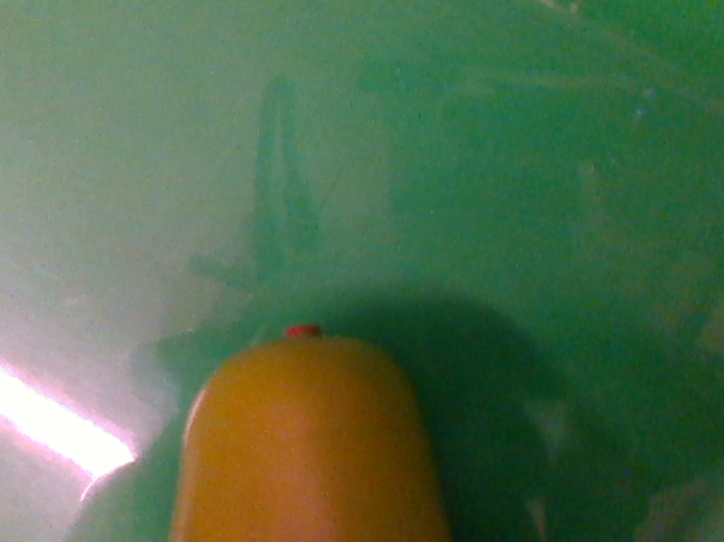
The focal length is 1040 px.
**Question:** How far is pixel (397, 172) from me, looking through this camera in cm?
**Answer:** around 15.1 centimeters

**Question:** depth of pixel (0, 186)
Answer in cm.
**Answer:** around 15.7 centimeters

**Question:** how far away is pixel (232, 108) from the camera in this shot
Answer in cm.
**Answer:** around 15.2 centimeters

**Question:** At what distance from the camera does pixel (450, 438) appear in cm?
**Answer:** around 15.6 centimeters

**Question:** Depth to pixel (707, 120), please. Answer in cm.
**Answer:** around 14.6 centimeters

